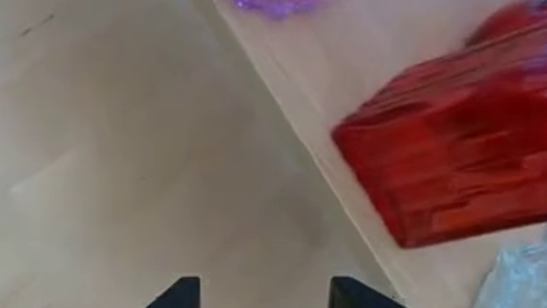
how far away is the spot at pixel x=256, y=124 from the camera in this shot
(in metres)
0.344 meters

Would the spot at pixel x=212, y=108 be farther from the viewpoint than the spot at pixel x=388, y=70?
Yes

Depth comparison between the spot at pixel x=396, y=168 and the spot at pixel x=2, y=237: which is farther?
The spot at pixel x=2, y=237

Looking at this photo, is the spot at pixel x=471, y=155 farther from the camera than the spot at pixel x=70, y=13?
No

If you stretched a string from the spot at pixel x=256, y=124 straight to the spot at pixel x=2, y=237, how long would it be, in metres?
0.167 meters

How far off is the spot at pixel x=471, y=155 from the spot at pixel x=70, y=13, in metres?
0.230 meters

